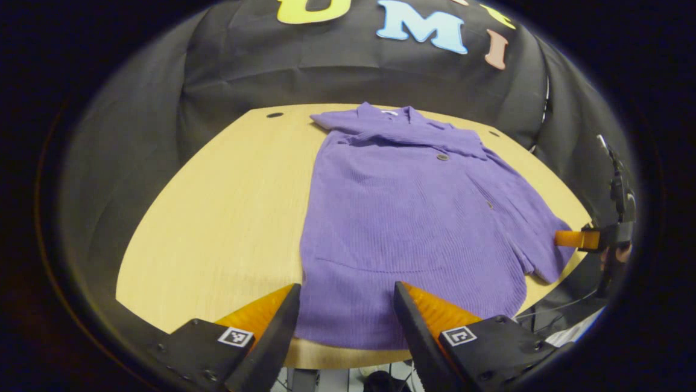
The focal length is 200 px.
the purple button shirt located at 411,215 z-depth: 9.0 in.
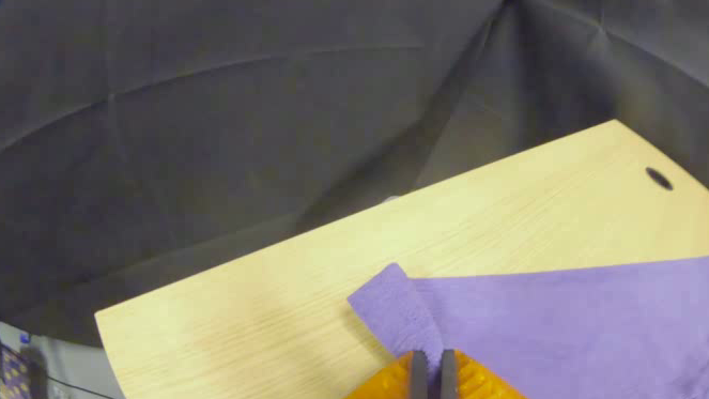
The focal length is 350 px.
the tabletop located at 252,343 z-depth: 6.3 in.
